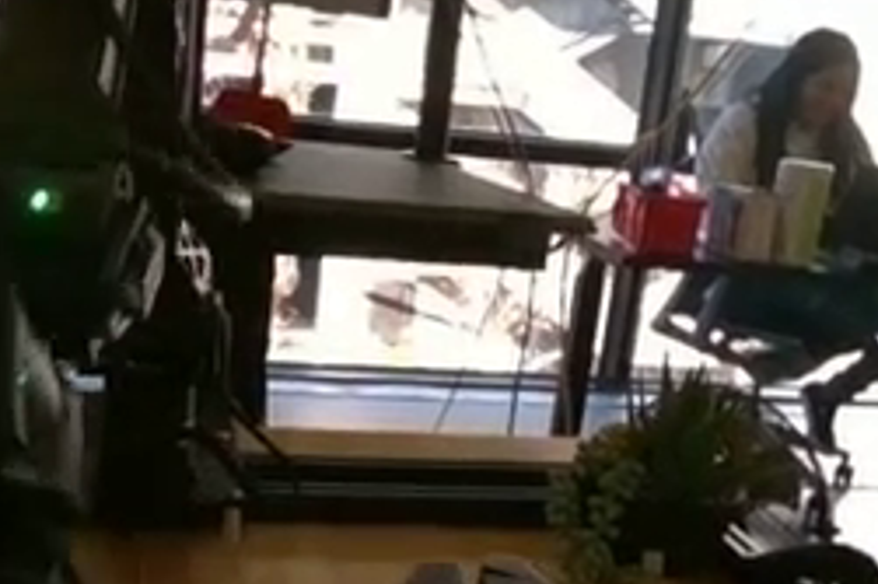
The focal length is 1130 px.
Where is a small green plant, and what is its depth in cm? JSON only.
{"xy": [673, 473], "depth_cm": 68.2}
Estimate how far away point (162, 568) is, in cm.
65.3
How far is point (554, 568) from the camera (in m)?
0.713
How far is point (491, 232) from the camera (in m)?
1.205
